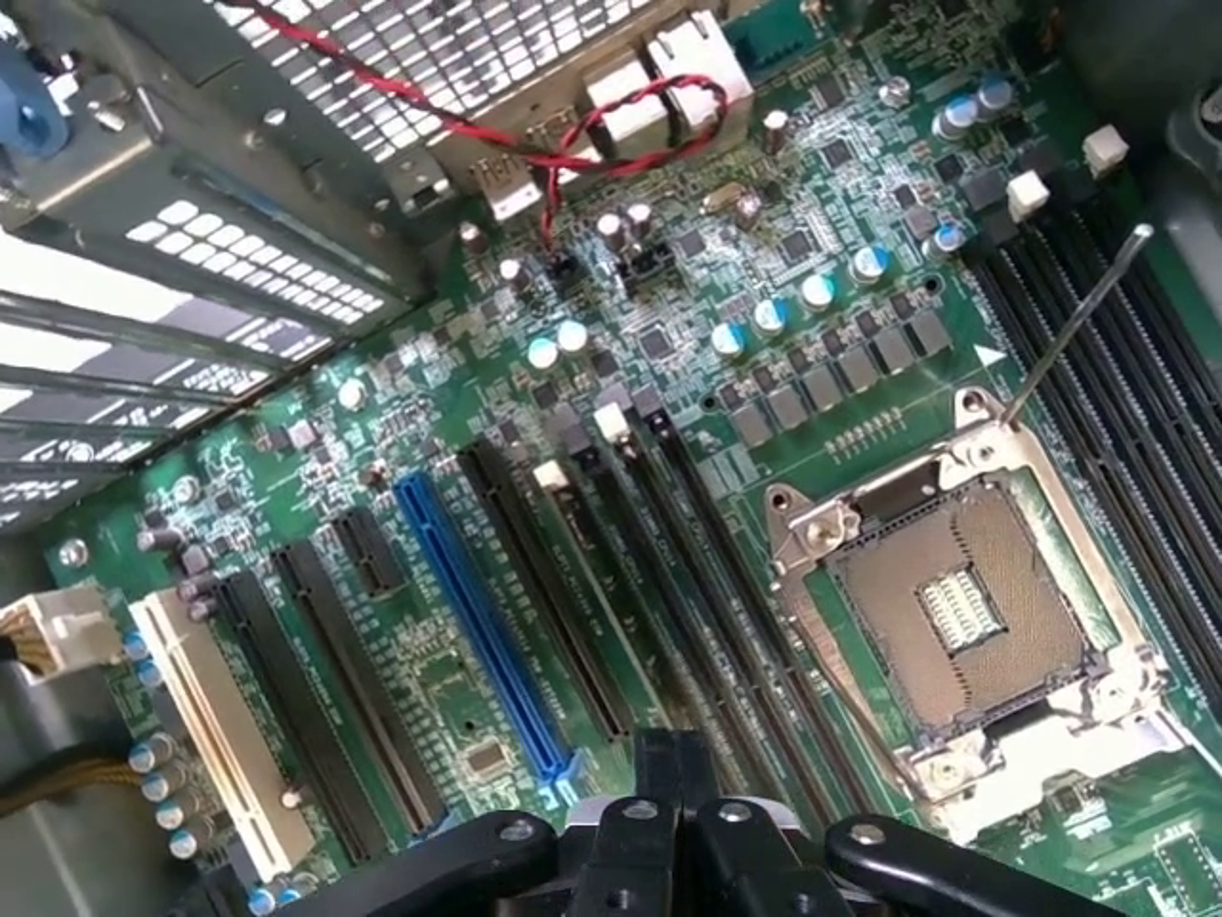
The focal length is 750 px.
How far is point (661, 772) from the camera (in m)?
0.116
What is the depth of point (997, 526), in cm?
19.7
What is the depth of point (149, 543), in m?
0.211
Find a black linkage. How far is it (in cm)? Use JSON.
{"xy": [652, 851], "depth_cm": 8.7}
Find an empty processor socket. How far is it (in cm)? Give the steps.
Position in the image: (974, 631)
Edges: (908, 512), (1014, 709)
Span in the image = √((1014 − 908)² + (709 − 512)²) = 224 px
Actual span ≈ 5.9 cm
Depth = focal length × actual span / span in the image = 750 × 5.9 / 224 = 19.8 cm
